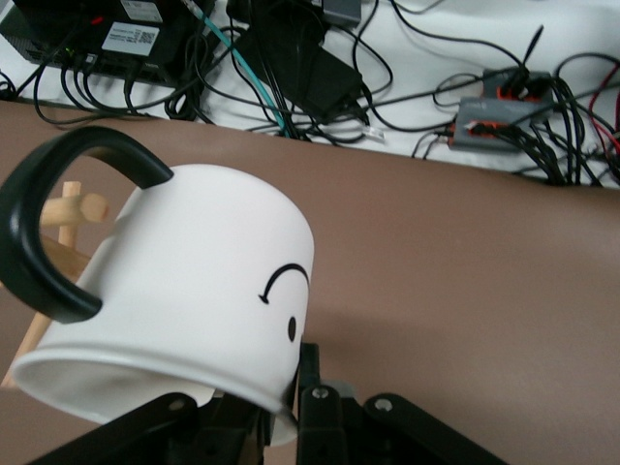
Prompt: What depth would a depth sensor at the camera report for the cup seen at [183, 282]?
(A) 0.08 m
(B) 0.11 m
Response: B

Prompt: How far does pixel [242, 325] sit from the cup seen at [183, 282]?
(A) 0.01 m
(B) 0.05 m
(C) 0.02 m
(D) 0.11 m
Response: C

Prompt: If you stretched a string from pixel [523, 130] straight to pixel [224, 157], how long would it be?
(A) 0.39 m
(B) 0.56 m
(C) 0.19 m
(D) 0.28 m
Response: A

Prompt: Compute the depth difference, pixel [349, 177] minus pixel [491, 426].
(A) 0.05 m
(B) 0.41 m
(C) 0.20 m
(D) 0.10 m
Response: D

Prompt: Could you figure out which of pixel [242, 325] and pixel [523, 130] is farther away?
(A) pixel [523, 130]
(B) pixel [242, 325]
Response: A

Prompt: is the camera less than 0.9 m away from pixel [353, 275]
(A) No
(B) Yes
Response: B

